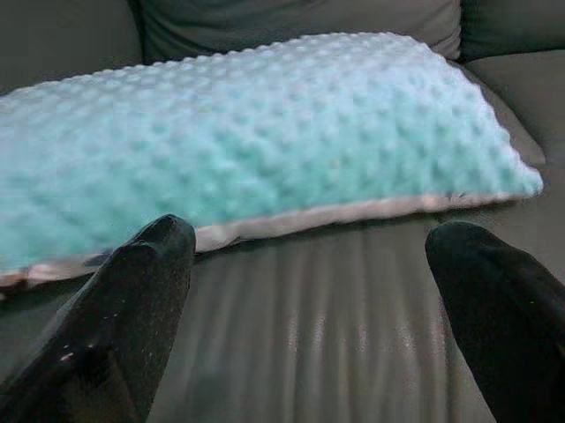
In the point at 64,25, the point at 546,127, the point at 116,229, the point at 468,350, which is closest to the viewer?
the point at 468,350

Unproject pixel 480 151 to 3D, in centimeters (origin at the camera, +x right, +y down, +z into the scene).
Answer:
(14.6, -4.2, 25.4)

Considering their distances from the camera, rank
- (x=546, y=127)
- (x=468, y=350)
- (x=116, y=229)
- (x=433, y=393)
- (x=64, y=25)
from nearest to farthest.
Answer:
(x=468, y=350), (x=433, y=393), (x=116, y=229), (x=546, y=127), (x=64, y=25)

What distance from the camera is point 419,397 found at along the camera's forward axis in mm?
203

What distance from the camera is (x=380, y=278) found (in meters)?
0.24

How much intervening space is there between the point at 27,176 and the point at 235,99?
14.3cm

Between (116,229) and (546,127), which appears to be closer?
(116,229)

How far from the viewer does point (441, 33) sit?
540 millimetres

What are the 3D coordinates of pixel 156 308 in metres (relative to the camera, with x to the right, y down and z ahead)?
(-0.026, 0.021, 0.073)

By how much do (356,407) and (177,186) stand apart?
0.584ft

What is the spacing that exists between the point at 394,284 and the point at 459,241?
0.513ft

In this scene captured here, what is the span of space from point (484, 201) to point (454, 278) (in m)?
0.21

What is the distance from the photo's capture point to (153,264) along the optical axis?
7.1cm

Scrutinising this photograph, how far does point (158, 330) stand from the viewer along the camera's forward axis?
75mm

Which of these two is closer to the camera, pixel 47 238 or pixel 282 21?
pixel 47 238

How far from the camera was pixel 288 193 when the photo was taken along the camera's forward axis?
0.25 m

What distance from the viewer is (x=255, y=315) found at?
234 millimetres

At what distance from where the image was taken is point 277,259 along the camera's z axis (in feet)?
0.84

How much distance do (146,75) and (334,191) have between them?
19.4 cm

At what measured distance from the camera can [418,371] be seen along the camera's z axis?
0.21 meters

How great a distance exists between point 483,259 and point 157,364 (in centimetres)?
7.4

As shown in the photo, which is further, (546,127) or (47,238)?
(546,127)

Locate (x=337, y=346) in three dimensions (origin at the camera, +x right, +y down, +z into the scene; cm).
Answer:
(3.5, 8.5, 21.7)
